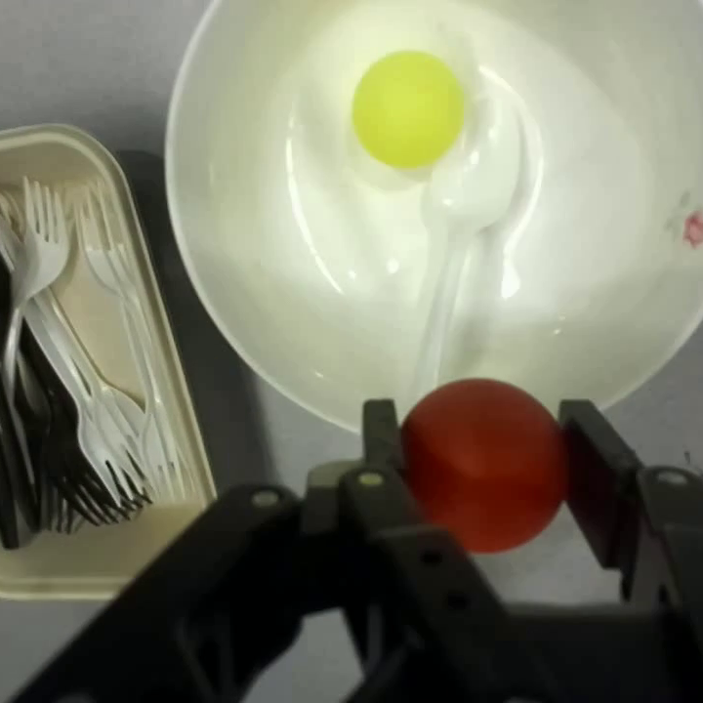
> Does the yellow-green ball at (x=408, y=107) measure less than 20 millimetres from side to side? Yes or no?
No.
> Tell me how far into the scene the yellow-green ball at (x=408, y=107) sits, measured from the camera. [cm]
25.0 centimetres.
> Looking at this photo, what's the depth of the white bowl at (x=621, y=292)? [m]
0.253 metres.
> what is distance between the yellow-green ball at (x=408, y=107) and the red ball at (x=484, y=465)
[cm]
14.8 centimetres.
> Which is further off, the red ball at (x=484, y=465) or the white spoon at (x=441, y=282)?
The white spoon.
